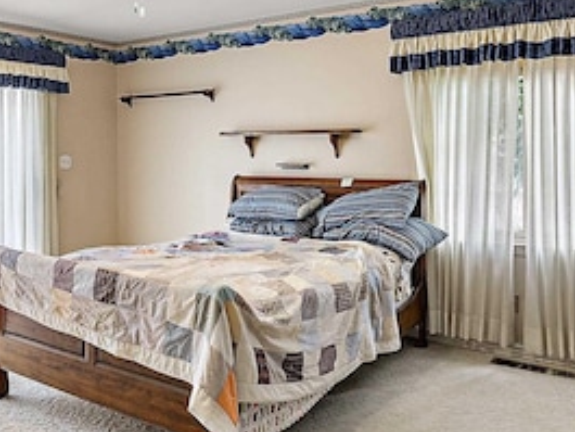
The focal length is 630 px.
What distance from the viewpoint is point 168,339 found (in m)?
2.79

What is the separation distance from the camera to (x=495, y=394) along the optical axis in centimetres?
379

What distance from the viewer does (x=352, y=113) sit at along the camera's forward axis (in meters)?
4.97

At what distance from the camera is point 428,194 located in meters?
4.60

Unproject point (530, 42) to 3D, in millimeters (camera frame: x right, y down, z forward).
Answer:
(1570, -1138, 4104)

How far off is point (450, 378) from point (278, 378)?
162 centimetres

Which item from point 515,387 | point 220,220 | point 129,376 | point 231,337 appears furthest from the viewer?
point 220,220

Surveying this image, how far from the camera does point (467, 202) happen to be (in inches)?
176

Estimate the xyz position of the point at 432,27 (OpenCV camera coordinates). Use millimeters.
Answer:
(1027, -1354, 4456)

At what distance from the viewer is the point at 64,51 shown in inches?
229

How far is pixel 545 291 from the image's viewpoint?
425cm

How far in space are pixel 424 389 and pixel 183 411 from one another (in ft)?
5.30

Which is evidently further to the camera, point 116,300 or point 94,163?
point 94,163

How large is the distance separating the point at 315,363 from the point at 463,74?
2425mm

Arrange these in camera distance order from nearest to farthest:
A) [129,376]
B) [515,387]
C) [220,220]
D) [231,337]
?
[231,337] < [129,376] < [515,387] < [220,220]

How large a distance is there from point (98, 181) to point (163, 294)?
12.7 ft

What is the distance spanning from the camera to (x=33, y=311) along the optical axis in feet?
11.2

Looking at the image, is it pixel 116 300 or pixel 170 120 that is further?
pixel 170 120

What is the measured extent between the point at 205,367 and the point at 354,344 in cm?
110

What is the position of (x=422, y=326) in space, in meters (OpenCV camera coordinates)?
(0.95, 0.78, 4.65)

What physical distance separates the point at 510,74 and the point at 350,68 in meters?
1.25

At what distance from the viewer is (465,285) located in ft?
14.9

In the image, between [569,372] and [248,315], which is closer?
[248,315]
